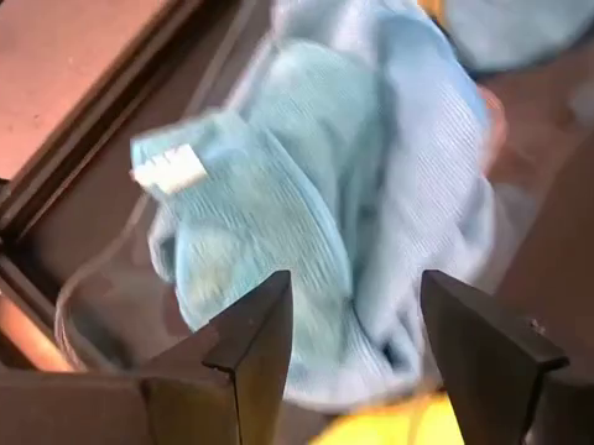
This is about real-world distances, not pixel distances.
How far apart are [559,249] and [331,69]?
18.8 cm

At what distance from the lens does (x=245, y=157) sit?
171 millimetres

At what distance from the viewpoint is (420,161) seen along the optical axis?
18.5 centimetres

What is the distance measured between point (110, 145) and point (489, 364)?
0.30m

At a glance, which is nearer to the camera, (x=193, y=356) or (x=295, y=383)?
(x=193, y=356)

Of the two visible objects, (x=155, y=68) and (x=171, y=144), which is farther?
(x=155, y=68)

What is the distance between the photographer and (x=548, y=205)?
250 mm

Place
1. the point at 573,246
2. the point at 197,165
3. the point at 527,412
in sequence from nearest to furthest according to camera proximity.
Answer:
the point at 527,412, the point at 197,165, the point at 573,246

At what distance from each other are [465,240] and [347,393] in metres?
0.10

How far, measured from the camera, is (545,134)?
25.3 cm

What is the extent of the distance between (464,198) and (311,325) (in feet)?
0.30

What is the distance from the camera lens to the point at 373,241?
189mm

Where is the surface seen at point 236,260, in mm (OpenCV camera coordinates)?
(-25, 16, 171)

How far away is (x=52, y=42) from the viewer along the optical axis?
4.133ft

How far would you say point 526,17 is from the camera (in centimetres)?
23.2

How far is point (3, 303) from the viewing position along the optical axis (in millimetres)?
298

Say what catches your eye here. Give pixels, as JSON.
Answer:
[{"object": "crumpled turquoise towel", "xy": [331, 210]}]

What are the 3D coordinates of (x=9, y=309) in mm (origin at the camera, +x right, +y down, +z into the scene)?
(-206, 63, 298)
